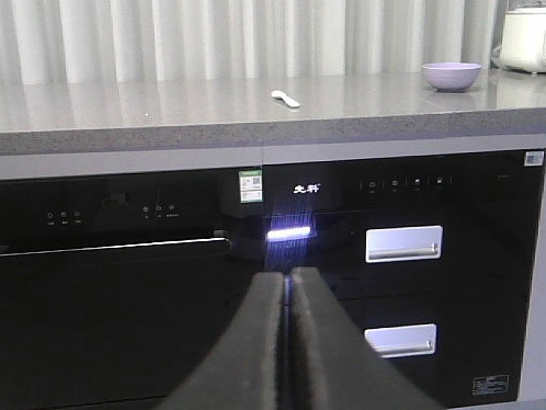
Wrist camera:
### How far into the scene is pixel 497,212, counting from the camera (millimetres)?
I'd estimate 1148 mm.

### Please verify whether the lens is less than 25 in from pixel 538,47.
Nope

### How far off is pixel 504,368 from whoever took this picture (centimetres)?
It's roughly 129.5 cm from the lens.

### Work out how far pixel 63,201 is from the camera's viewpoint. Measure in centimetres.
Pixel 63,201 sits about 103.1 cm away.

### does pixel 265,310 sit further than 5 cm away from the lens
Yep

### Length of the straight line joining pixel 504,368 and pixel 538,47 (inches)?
33.4 in

